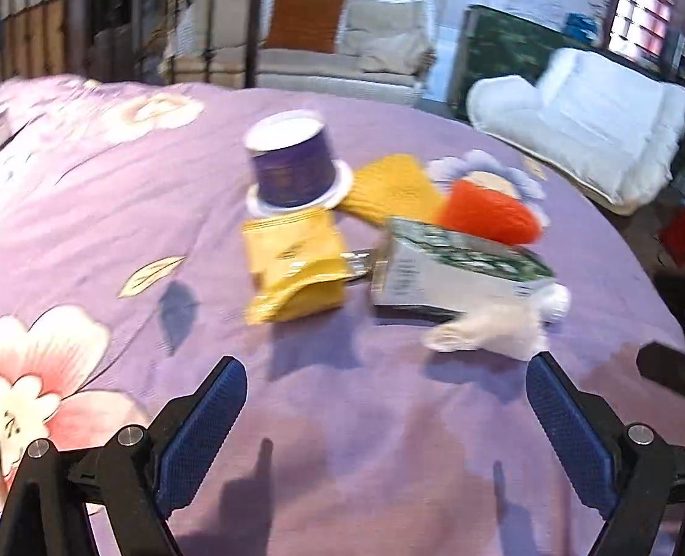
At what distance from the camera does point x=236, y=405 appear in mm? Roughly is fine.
105
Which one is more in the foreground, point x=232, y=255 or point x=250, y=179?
point x=232, y=255
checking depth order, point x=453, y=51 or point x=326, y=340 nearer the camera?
point x=326, y=340
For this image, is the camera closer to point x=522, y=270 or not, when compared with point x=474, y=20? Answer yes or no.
yes
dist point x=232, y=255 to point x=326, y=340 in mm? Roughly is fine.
97
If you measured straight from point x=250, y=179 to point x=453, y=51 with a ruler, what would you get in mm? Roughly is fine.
2407
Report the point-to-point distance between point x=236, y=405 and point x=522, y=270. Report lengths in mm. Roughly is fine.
184
